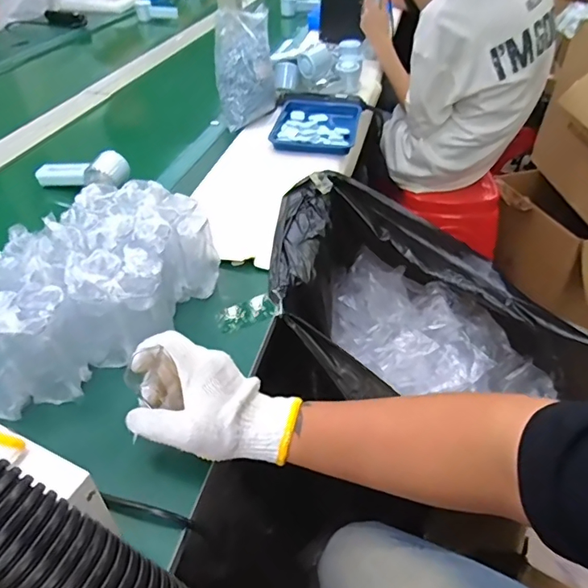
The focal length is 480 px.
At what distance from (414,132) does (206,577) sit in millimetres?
1142

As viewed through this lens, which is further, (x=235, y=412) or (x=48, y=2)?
(x=48, y=2)

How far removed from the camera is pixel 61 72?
2.022 meters

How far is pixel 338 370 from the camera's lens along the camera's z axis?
0.617 m

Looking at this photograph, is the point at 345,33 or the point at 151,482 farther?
the point at 345,33

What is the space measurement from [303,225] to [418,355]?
265 millimetres

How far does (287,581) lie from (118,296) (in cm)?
84.0

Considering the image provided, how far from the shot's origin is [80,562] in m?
0.144

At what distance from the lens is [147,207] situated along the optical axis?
0.590 meters

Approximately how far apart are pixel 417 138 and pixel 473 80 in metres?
0.189

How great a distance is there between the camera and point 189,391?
425mm

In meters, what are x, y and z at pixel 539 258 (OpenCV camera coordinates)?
(0.754, -0.108, 1.486)

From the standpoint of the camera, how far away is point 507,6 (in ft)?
3.513

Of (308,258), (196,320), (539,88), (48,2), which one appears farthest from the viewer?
(48,2)

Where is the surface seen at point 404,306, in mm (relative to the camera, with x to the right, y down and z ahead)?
(193, 22, 843)

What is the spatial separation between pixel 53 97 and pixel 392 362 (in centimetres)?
198.7

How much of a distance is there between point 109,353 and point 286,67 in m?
0.846

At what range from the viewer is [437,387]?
722mm

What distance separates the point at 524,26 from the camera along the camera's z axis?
1080 millimetres

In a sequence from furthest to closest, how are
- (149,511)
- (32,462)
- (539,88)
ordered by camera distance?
(539,88)
(149,511)
(32,462)

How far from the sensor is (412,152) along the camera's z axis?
4.183 feet

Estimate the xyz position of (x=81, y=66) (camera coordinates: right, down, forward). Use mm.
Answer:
(-905, -971, 2062)

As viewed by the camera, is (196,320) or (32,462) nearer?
(32,462)
